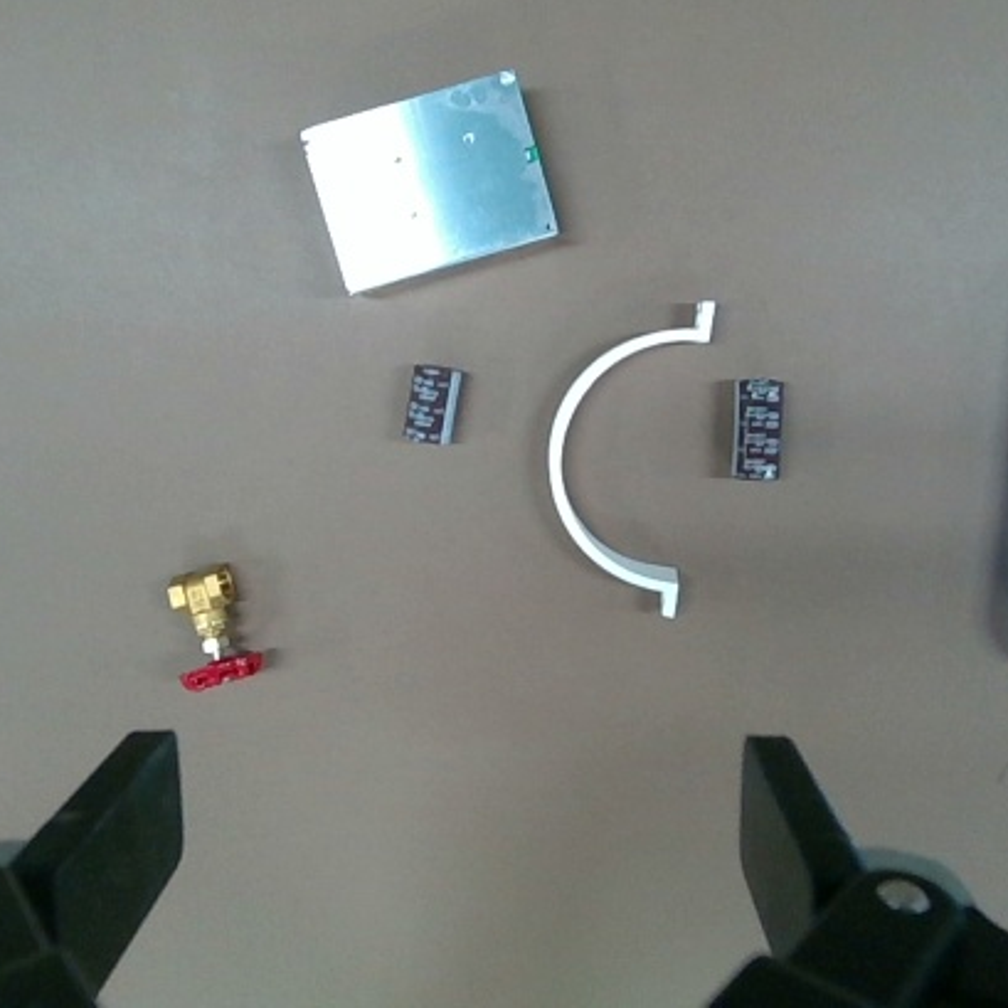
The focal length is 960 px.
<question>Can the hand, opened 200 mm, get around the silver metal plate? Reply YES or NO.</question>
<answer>YES</answer>
